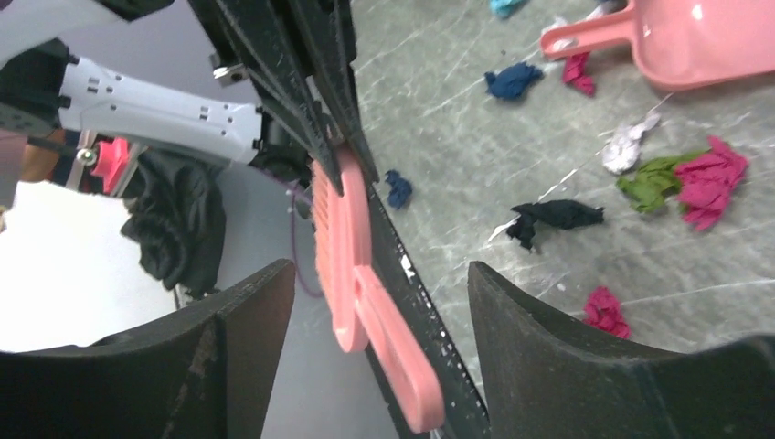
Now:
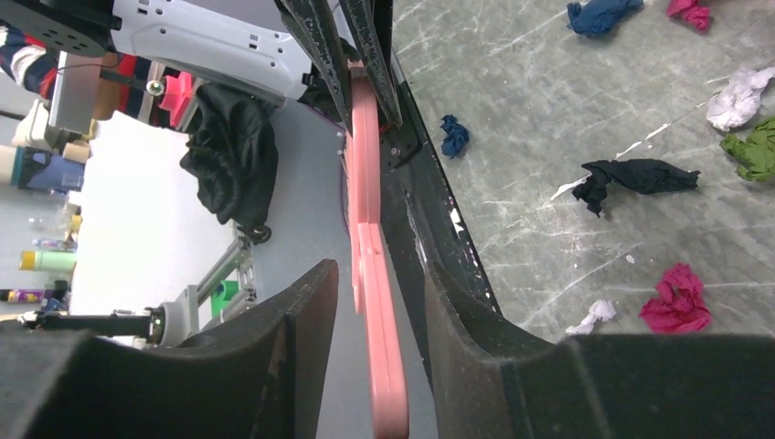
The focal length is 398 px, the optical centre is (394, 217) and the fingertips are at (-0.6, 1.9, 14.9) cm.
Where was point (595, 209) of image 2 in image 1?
[527, 246]
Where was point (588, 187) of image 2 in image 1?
[519, 227]
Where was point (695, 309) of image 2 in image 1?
[617, 325]
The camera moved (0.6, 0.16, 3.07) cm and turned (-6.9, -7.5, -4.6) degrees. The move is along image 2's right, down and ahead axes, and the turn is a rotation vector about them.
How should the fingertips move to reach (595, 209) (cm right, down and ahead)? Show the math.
In image 1: (527, 246)
Lens distortion: small
With the camera's turn undone = (527, 246) rotated by (6.9, 7.5, 4.6) degrees = (586, 212)
Disparity in x = 586 - 595 = -9 px, too small to triangulate
Estimated depth: about 34.3 cm
Right of the camera = (x - centre x) * depth / focal length = (595 - 394) * 34.3 / 398 = 17.3 cm
Down from the camera = (y - centre y) * depth / focal length = (209 - 217) * 34.3 / 398 = -0.7 cm
Offset = (right, down, depth) - fingertips = (17.3, -0.7, 34.3) - (-0.6, 1.9, 14.9) = (17.9, -2.6, 19.4) cm
Between the fingers? no
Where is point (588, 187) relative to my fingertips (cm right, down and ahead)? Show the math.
In image 1: (519, 227)
Lens distortion: small
With the camera's turn undone = (519, 227) rotated by (6.9, 7.5, 4.6) degrees = (580, 191)
Disparity in x = 580 - 588 = -8 px, too small to triangulate
Estimated depth: about 34.0 cm
Right of the camera = (x - centre x) * depth / focal length = (588 - 394) * 34.0 / 398 = 16.6 cm
Down from the camera = (y - centre y) * depth / focal length = (187 - 217) * 34.0 / 398 = -2.6 cm
Offset = (right, down, depth) - fingertips = (16.6, -2.6, 34.0) - (-0.6, 1.9, 14.9) = (17.2, -4.5, 19.1) cm
Between the fingers? no
